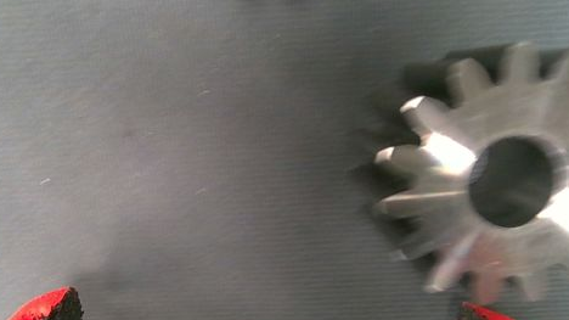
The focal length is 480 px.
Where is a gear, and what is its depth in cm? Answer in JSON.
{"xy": [547, 114], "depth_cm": 8.0}
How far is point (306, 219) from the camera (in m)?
0.100
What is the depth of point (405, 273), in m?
0.102
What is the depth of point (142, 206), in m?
0.101
